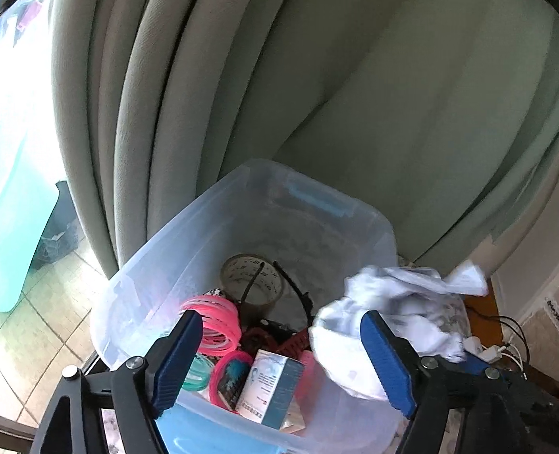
| more distant: the surface at (201, 220) or the surface at (351, 224) | the surface at (351, 224) |
| sensor-to-surface at (255, 179) distance | 0.316 metres |
| the surface at (351, 224)–the surface at (255, 179) distance | 0.144 metres |
| closest between the surface at (165, 151) and the surface at (236, 202) | the surface at (165, 151) |
